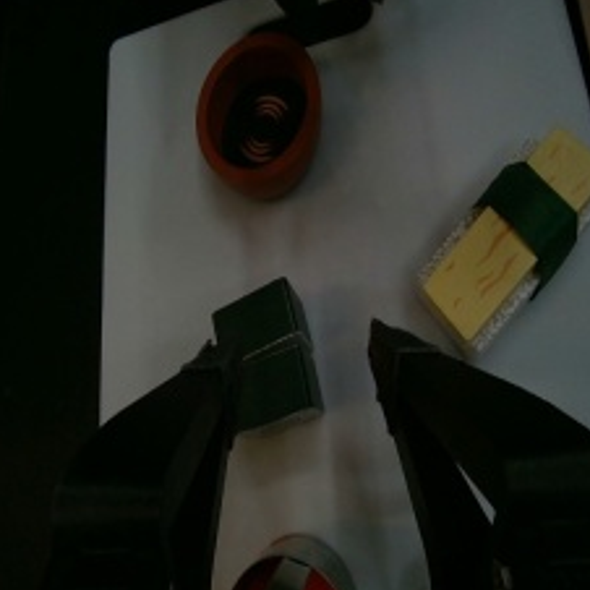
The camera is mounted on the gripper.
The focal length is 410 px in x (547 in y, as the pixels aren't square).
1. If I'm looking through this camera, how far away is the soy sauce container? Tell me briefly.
About 0.224 m from the camera.
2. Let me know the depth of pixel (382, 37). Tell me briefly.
Depth: 0.242 m.
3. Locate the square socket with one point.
I can't tell, because I don't see any square socket.
